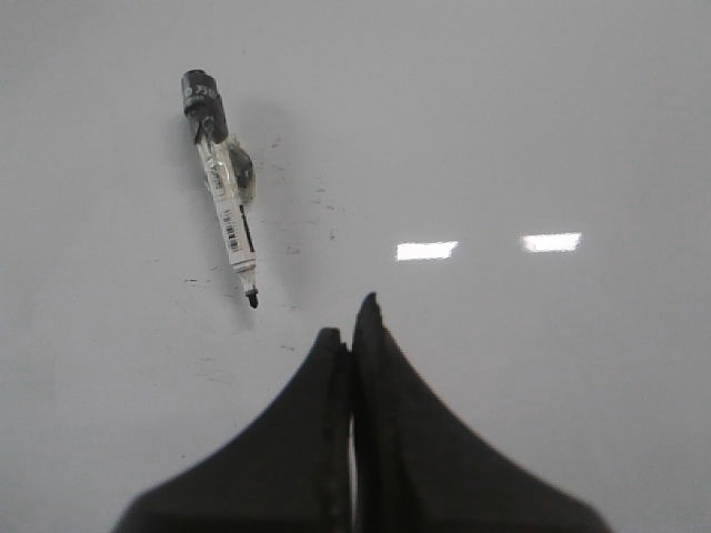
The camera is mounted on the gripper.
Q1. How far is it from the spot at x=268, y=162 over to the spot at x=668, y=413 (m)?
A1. ~0.274 m.

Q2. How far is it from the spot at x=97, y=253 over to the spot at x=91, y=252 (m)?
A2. ~0.003 m.

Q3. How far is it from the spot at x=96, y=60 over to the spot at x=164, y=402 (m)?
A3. ~0.209 m.

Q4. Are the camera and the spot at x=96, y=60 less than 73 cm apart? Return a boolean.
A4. True

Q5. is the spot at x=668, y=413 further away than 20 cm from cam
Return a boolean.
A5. True

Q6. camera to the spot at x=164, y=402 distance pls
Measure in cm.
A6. ~32.0 cm.

